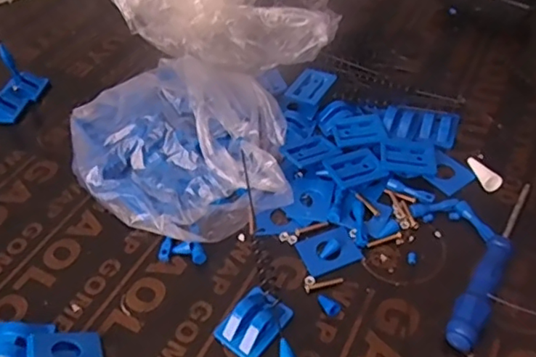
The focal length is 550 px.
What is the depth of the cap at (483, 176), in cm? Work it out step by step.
Edges: (466, 160), (501, 185)
Physical size across the view ≈ 3.4 cm
Apparent size = √((501 - 466)² + (185 - 160)²) = 43 px
Depth = focal length · physical size / apparent size = 550 · 3.4 / 43 = 43.5 cm
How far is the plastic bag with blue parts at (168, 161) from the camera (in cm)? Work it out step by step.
Edges: (70, 133), (285, 133)
Physical size across the view ≈ 18.4 cm
Apparent size = 285 - 70 = 215 px
Depth = focal length · physical size / apparent size = 550 · 18.4 / 215 = 47.1 cm
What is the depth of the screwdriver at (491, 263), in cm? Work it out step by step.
Edges: (525, 185), (458, 351)
Physical size across the view ≈ 12.3 cm
Apparent size = √((525 - 458)² + (351 - 185)²) = 179 px
Depth = focal length · physical size / apparent size = 550 · 12.3 / 179 = 37.8 cm
